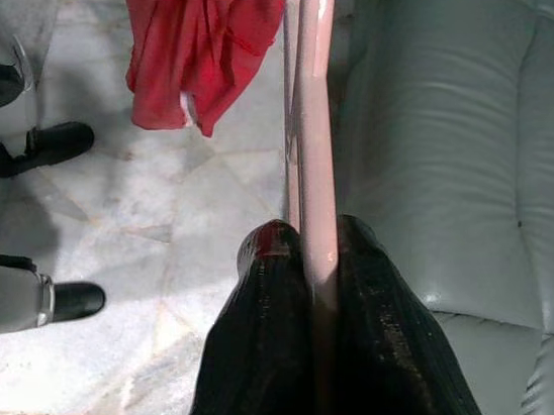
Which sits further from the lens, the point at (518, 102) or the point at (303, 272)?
The point at (518, 102)
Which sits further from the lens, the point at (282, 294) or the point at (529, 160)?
The point at (529, 160)
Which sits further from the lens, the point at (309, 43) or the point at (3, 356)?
The point at (3, 356)
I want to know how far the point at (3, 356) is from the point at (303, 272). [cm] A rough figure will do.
81 centimetres
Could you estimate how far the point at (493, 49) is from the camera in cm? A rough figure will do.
62 centimetres
